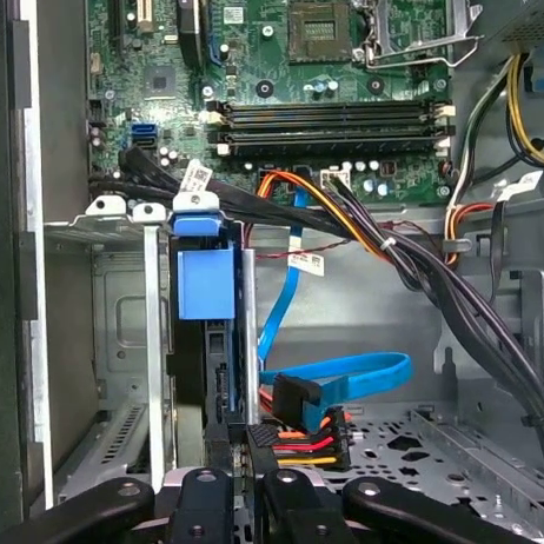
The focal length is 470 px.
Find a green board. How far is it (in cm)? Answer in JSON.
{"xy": [249, 7], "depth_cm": 31.8}
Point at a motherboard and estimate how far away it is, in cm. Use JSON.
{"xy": [240, 75], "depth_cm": 31.8}
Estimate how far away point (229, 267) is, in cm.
17.8
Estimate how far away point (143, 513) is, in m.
0.10
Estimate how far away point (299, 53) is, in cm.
31.6
